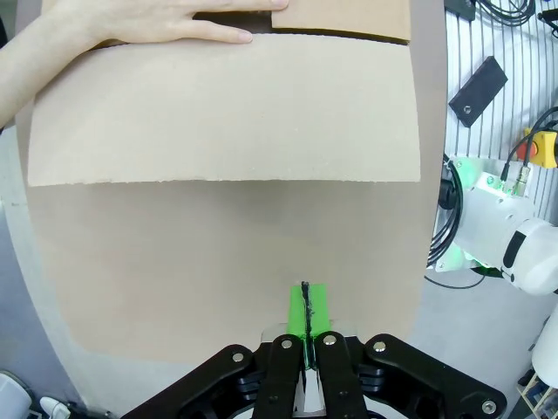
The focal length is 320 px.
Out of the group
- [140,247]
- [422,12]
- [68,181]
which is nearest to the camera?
[68,181]

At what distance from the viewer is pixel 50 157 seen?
0.225m

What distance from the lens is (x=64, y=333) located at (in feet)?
5.124

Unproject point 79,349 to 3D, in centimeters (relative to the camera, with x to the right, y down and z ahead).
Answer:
(-125.2, 86.9, 160.1)

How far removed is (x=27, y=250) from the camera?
136.8 centimetres

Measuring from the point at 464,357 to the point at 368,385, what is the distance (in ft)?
7.120

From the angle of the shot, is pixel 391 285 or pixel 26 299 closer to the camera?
pixel 391 285

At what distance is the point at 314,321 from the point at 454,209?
0.510m

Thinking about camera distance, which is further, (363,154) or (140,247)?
(140,247)

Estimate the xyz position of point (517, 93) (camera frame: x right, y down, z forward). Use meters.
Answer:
(0.505, -0.249, 0.489)

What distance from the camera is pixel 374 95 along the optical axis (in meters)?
0.233

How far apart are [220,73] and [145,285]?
325 mm

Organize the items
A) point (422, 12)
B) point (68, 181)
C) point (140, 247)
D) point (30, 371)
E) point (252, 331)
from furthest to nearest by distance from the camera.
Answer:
point (30, 371) → point (252, 331) → point (140, 247) → point (422, 12) → point (68, 181)

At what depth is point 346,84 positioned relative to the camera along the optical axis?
0.232 meters

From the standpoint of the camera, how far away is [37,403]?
1.871 metres

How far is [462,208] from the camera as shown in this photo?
20.77 inches

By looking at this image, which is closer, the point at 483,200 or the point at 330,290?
the point at 330,290

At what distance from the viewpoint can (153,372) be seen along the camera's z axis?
5.399 ft

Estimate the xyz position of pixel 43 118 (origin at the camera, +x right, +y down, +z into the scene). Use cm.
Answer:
(-21.5, -8.7, 22.5)

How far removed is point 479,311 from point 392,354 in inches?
74.99

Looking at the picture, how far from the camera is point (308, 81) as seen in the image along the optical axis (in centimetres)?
23.2

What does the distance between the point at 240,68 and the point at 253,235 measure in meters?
0.225

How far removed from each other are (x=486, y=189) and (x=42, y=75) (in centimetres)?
67.0
